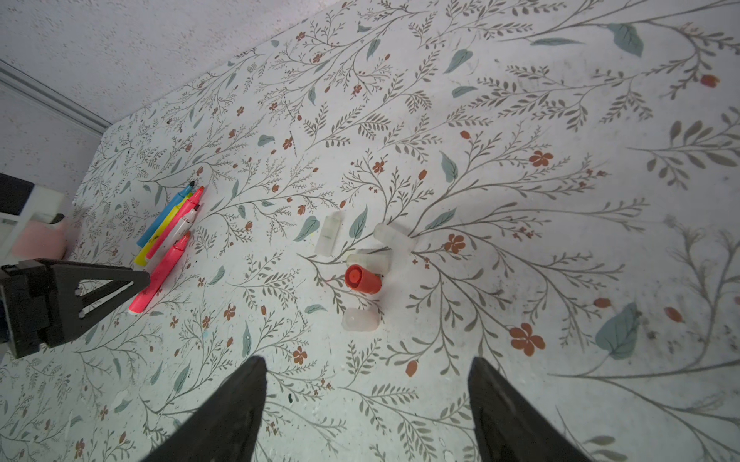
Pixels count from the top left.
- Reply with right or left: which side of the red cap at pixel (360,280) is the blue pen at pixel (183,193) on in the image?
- Left
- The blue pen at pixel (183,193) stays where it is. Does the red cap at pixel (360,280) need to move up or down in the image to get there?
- Up
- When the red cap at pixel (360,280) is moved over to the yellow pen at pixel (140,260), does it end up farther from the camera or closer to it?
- Farther
